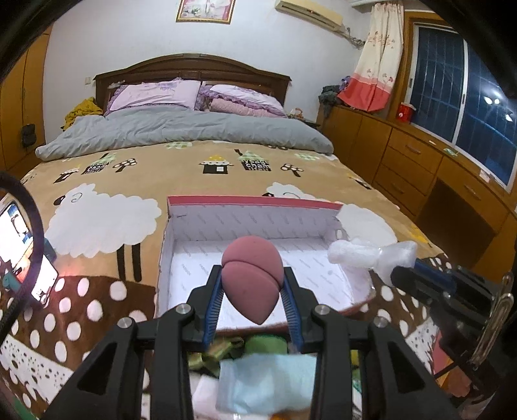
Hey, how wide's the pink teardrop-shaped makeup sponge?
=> 3 cm.
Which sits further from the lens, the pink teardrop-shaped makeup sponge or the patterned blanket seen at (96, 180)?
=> The patterned blanket.
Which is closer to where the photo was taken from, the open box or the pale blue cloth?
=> The pale blue cloth.
